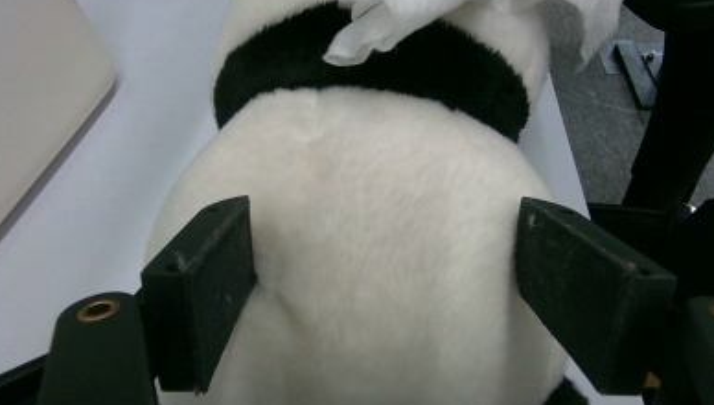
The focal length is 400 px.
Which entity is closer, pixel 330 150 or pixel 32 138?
pixel 330 150

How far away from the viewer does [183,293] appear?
6.4cm

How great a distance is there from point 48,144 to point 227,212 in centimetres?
23.3

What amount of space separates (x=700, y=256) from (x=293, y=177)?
1.087 ft

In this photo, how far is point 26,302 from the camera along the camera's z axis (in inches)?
8.07

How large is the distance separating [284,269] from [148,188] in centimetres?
18.3

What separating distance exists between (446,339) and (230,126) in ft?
0.277

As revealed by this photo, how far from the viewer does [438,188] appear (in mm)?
114

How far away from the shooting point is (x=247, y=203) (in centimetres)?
9.4

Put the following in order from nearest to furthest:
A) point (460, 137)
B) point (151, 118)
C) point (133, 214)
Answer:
1. point (460, 137)
2. point (133, 214)
3. point (151, 118)

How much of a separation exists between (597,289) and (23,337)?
0.813ft

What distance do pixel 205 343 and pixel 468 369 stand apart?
59 mm

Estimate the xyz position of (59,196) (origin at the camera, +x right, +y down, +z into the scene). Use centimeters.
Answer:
(-18.6, -0.4, 24.4)

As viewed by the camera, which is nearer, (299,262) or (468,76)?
(299,262)

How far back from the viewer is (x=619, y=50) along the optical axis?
1322 millimetres

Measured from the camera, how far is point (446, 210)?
0.106m

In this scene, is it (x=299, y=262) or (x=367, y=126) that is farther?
(x=367, y=126)

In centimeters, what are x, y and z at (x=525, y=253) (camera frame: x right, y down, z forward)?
(3.9, 1.2, 9.5)

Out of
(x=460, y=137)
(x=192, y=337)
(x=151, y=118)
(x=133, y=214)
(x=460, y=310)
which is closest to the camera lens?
(x=192, y=337)

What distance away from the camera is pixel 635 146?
3.628 feet

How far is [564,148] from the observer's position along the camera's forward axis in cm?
23.3

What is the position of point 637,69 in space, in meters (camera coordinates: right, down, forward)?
(0.884, -0.421, 1.261)

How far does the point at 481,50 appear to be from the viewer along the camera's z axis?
0.135 metres
